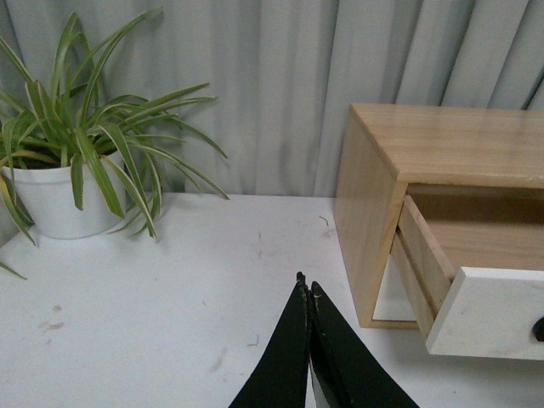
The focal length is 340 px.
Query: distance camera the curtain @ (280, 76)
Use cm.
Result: 54.5
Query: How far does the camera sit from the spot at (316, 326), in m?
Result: 0.078
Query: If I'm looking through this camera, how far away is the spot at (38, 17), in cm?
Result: 50.3
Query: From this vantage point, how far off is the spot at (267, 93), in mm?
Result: 562
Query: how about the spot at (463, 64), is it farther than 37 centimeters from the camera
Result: Yep
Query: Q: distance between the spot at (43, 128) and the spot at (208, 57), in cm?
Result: 26.6
